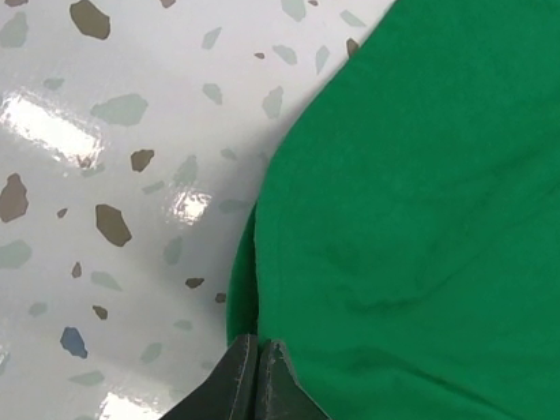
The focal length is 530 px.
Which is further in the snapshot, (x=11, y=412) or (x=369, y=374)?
(x=369, y=374)

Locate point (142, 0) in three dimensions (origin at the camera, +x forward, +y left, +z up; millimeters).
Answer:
(254, 63, 96)

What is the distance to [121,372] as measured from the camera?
0.243 meters

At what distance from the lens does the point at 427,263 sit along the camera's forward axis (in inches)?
11.73

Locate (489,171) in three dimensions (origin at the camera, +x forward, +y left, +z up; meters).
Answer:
(0.317, -0.125, 0.023)

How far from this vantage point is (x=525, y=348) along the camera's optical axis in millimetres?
322

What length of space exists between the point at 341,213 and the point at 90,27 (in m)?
0.148

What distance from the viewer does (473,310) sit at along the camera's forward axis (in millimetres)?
309

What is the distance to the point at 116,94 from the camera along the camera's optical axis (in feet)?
0.814

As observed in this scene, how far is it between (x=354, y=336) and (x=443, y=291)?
6.2cm

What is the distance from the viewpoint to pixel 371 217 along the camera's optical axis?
11.28 inches

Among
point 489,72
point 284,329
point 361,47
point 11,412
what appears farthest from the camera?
point 489,72

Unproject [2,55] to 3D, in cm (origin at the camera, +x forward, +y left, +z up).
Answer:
(23.3, 11.8, 6.5)

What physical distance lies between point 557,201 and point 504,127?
6.2cm

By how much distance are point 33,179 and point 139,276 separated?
62 millimetres

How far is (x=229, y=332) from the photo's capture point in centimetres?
26.0

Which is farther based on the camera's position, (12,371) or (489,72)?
(489,72)

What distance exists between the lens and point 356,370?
28.0 cm

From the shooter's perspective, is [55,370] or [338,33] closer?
[55,370]

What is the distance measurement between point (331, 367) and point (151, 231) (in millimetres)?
117

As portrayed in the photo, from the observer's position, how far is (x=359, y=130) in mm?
288

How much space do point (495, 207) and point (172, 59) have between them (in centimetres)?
20.2

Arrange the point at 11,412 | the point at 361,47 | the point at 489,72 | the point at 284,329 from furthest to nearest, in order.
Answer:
1. the point at 489,72
2. the point at 361,47
3. the point at 284,329
4. the point at 11,412
